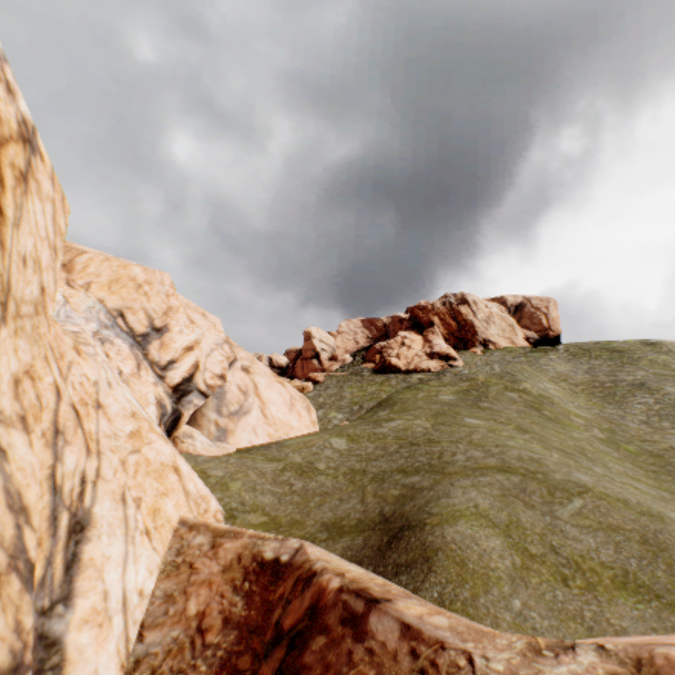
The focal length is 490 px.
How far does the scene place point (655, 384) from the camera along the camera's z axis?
44.2 metres

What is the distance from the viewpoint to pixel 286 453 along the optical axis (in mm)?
19369

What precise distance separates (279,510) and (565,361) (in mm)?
58323

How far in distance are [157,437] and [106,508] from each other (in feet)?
10.0

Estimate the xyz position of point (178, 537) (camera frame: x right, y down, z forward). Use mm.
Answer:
(-3382, 4392, 10936)

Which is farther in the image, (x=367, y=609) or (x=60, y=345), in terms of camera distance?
(x=60, y=345)

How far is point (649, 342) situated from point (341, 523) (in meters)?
74.7

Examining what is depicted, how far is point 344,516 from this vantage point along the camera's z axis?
13.1 metres

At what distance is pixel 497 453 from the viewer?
15.4 meters

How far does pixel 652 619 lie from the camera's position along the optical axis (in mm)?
7581

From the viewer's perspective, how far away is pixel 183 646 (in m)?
8.19

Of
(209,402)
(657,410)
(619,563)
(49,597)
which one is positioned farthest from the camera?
(657,410)

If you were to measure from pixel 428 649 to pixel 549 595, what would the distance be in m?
3.79

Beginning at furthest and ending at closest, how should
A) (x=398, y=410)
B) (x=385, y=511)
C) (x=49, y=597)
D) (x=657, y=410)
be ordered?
(x=657, y=410) → (x=398, y=410) → (x=385, y=511) → (x=49, y=597)

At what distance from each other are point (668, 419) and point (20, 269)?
3769 centimetres

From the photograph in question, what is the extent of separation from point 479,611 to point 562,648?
2137 mm

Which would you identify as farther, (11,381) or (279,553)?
(279,553)

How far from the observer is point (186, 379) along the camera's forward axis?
18.7 metres

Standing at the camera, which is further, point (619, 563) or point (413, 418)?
point (413, 418)

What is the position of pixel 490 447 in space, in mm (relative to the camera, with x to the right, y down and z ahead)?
(5345, 3844, 16367)

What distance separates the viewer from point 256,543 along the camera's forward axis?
10.3 meters

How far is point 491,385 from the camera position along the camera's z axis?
32.8 meters

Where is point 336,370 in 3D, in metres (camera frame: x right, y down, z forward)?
(0.28, 5.15, 73.35)
